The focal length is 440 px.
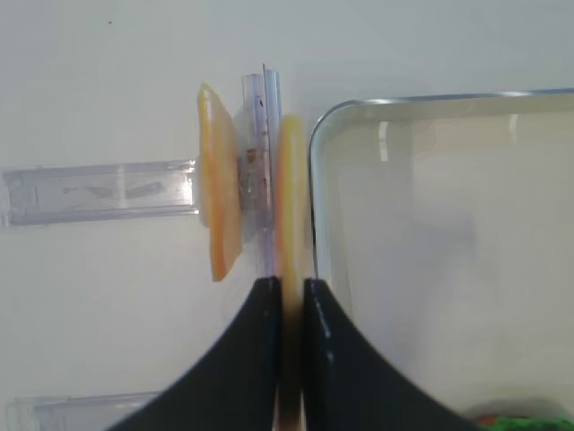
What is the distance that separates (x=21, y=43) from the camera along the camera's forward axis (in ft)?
0.889

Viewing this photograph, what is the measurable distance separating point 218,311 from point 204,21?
0.595 ft

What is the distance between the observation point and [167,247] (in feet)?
0.924

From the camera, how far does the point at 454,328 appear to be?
0.287 metres

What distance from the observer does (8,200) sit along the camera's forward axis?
27.8cm

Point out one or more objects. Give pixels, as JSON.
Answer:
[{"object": "slice", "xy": [292, 193]}]

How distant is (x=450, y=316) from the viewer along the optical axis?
0.940ft

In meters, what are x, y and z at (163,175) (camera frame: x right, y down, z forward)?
(-0.079, -0.013, 0.278)

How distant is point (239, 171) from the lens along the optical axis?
0.904ft

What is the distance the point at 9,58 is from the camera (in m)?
0.272

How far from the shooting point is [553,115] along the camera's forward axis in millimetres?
277

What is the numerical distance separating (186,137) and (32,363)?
6.94 inches

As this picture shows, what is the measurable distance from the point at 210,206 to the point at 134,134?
121 millimetres

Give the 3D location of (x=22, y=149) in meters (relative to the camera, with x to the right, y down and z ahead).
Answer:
(-0.165, -0.029, 0.276)

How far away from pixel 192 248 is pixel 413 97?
164 mm
